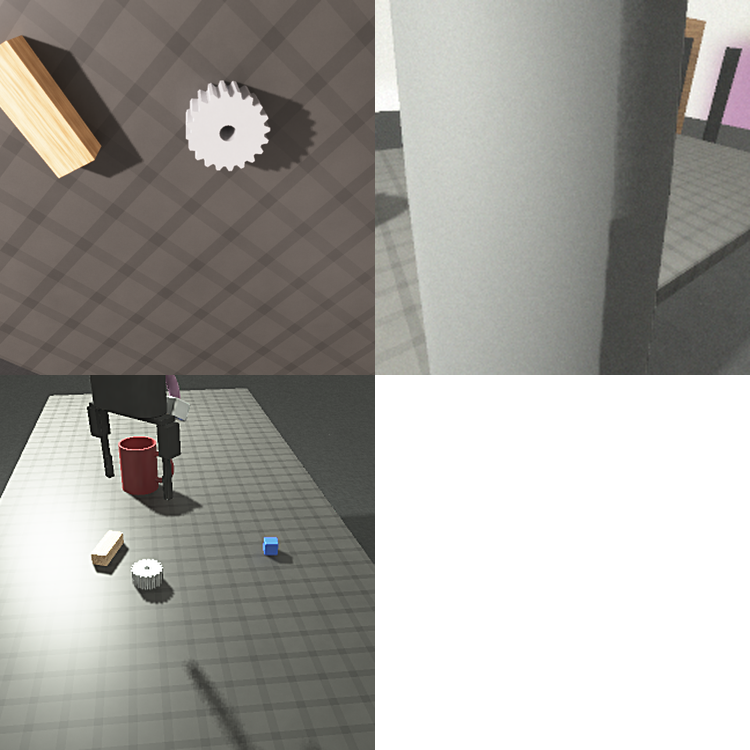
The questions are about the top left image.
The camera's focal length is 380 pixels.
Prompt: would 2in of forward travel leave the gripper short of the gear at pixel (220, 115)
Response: yes

